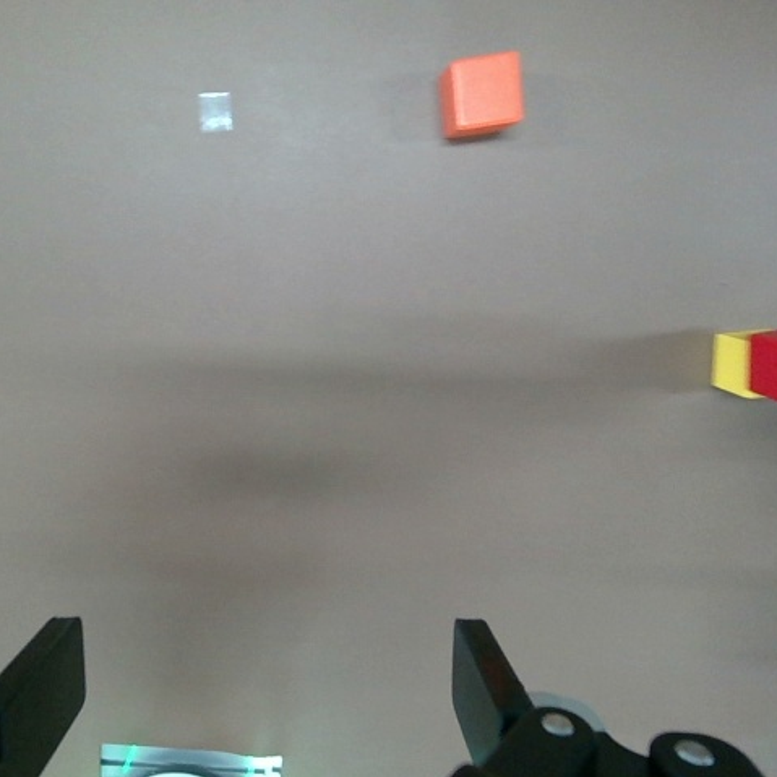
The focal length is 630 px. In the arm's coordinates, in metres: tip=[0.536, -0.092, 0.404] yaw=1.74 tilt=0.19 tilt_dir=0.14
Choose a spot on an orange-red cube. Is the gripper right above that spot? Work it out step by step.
Orange-red cube: at (479, 88)
Spot straight below the gripper: (300, 337)
Gap right in the image ≈ 0.138 m
Gap up in the image ≈ 0.194 m
Image right, in the arm's axes = (cos(yaw), sin(yaw)) = (cos(1.74), sin(1.74)) = (-0.168, 0.986)
Image up, in the arm's axes = (-sin(yaw), cos(yaw)) = (-0.986, -0.168)
Move = gap right × image right + gap up × image up = 0.138 × (-0.168, 0.986) + 0.194 × (-0.986, -0.168) = (-0.214, 0.103) m
Goal = tip + move = (0.536, -0.092) + (-0.214, 0.103) = (0.322, 0.011) m
Distance to move = √((-0.214)² + 0.103²) = 0.237 m
Lined up (within 0.02 m)? 0.237 ≥ 0.02, so no
